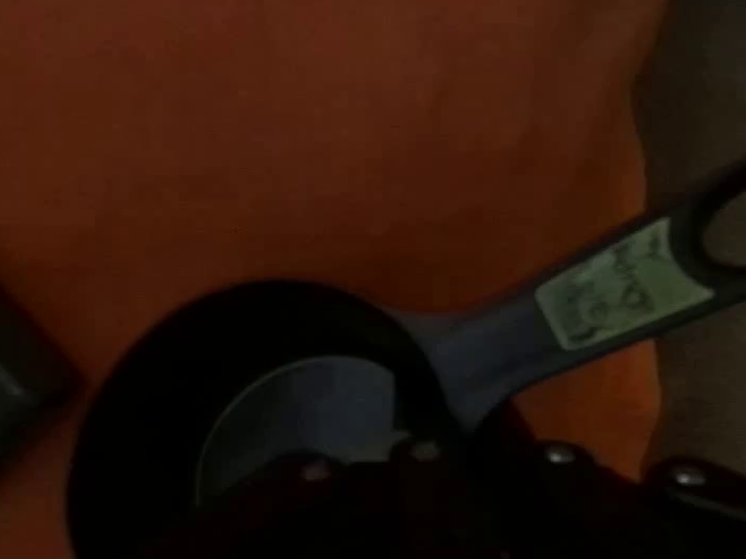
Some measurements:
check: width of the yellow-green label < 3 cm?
Yes
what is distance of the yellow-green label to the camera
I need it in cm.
14.4 cm
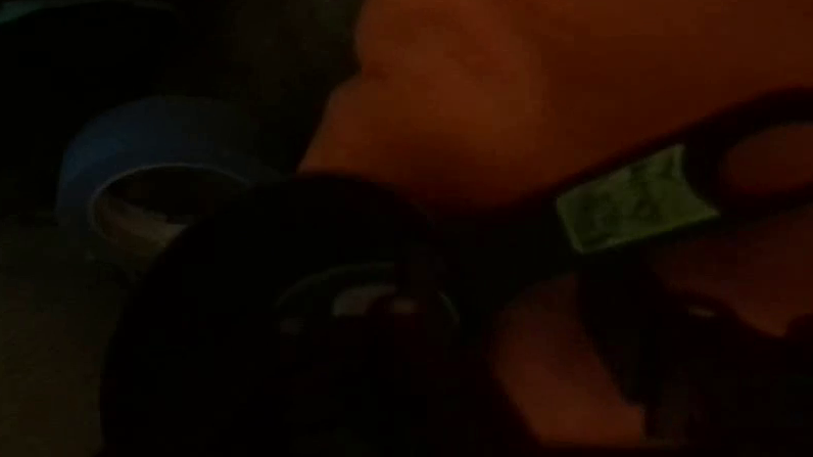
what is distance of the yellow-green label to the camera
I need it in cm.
14.8 cm
